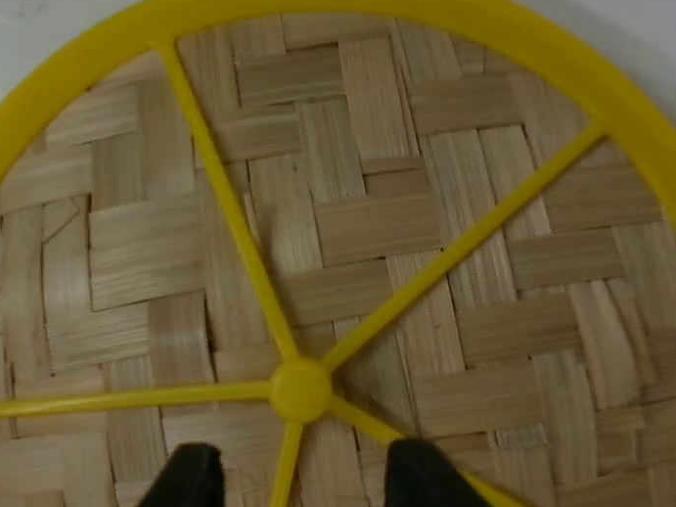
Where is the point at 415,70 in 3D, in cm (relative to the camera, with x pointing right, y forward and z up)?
(2.0, 23.4, 4.7)

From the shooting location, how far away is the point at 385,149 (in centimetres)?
22.5

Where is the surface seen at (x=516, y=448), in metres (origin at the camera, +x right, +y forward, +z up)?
(0.042, 0.213, -0.046)

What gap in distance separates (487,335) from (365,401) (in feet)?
0.110

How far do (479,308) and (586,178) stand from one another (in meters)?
0.045

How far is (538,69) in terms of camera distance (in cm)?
23.7

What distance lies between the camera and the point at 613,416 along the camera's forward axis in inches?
8.56

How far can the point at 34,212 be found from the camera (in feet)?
0.748

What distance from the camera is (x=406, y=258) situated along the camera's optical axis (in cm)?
21.6

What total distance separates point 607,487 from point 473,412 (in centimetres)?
3.7

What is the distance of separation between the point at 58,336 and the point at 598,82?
15.2 centimetres

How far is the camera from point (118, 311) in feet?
0.709

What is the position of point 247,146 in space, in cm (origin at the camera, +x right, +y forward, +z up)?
(-2.3, 22.5, 2.7)

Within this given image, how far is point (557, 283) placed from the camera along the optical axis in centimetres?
22.1

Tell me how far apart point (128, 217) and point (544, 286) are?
105 mm

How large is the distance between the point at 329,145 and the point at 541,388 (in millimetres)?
79

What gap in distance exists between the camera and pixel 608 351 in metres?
0.220

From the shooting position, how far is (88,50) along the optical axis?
0.239 meters
